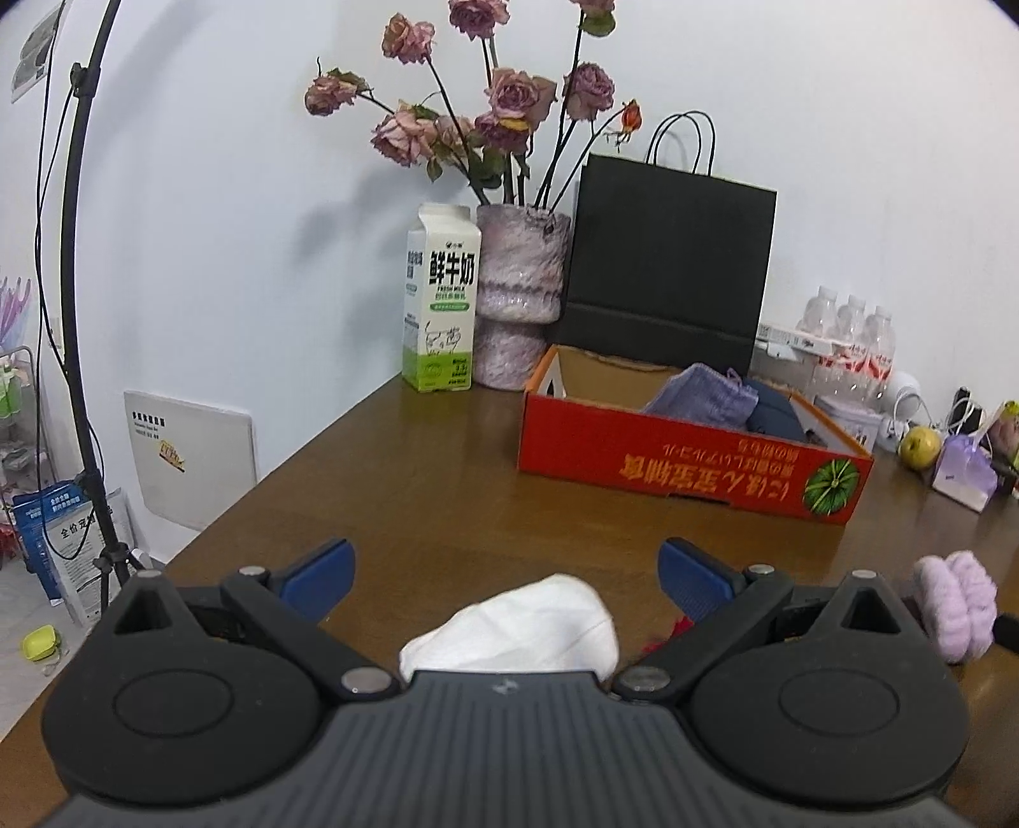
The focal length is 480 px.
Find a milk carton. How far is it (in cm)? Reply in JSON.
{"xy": [444, 242], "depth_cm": 52.8}
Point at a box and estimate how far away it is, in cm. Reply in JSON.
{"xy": [585, 429], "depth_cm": 38.0}
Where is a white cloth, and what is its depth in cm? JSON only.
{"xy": [553, 625], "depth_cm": 22.1}
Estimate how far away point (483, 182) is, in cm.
53.9
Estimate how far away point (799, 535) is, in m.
0.343
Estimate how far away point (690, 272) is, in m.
0.546
